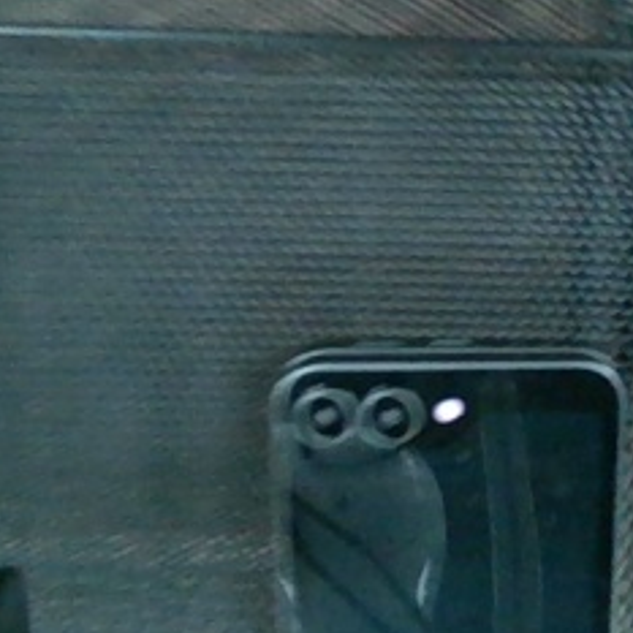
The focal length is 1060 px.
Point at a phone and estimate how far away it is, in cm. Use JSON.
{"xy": [444, 471], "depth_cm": 21.5}
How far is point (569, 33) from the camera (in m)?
0.34
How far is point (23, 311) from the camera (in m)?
0.34
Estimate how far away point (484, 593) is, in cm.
22.2
